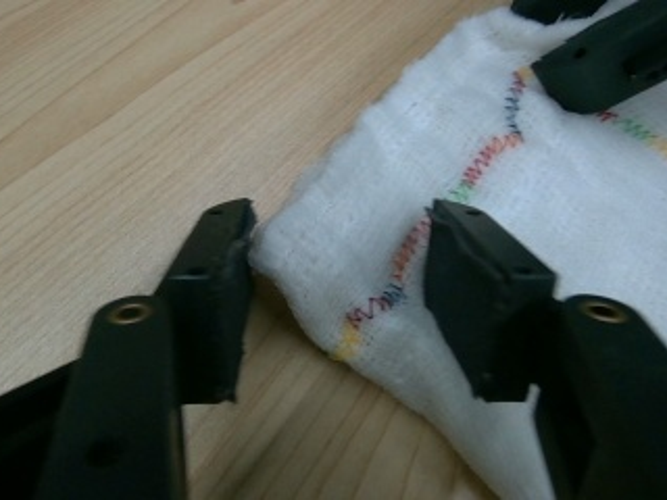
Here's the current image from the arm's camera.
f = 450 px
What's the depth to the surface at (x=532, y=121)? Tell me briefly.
That's 115 millimetres.
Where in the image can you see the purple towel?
I don't see a purple towel.
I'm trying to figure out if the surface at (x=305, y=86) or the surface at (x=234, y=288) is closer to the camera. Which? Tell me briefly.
Going with the surface at (x=234, y=288).
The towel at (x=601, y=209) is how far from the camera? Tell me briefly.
Its depth is about 109 millimetres.
